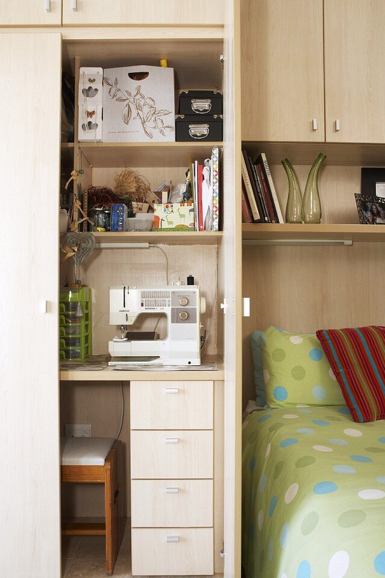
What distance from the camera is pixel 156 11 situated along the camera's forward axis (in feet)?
6.41

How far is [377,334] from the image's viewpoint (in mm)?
2030

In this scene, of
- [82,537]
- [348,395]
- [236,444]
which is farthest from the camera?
[82,537]

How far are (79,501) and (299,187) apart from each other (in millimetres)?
1858

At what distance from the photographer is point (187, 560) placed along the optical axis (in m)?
1.90

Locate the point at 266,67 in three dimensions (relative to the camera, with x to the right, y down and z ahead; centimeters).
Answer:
(31, -92, 208)

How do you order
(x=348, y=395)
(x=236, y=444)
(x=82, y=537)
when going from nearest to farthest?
(x=236, y=444) → (x=348, y=395) → (x=82, y=537)

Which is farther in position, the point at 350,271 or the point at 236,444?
the point at 350,271

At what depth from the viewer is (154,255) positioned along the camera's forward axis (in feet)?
7.98

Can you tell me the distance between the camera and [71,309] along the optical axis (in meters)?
2.14

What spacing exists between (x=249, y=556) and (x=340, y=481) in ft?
2.22

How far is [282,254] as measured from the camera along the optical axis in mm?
2396

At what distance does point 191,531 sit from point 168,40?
194 cm

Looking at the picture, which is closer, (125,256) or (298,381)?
(298,381)

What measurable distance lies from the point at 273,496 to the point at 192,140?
146cm

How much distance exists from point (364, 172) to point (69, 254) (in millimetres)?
1466

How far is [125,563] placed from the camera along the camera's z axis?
202 cm

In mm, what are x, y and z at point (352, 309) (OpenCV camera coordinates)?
(780, 101, 2412)

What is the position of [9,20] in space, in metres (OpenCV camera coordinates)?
(-0.71, -1.04, 1.91)

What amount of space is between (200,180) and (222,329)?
0.69m

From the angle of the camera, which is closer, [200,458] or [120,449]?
[200,458]

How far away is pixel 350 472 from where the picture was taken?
4.24 ft

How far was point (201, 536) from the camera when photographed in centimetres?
190
